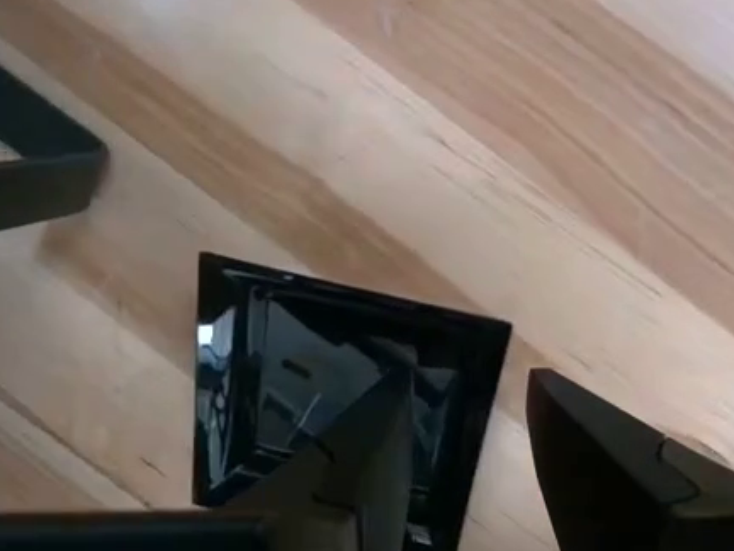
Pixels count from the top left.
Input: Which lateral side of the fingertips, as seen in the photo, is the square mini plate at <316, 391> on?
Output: left
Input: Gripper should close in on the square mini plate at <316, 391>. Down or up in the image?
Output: down
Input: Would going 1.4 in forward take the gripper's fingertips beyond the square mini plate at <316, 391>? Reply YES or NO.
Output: YES.
